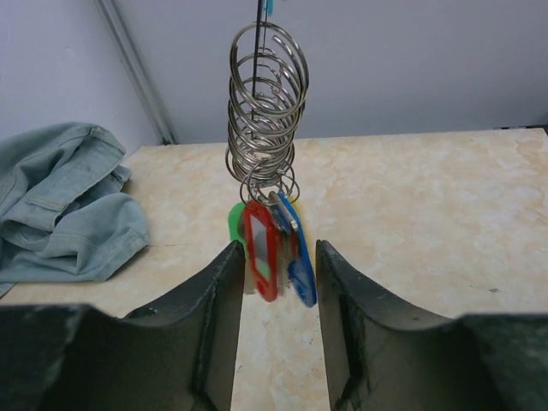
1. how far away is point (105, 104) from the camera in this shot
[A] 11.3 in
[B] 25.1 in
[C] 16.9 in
B
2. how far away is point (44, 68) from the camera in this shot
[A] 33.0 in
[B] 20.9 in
B
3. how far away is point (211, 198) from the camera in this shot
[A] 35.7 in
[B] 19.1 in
B
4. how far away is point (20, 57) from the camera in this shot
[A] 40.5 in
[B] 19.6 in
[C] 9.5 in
B
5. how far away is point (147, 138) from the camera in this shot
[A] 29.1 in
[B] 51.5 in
A
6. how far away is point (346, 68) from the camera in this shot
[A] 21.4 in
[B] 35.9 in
A
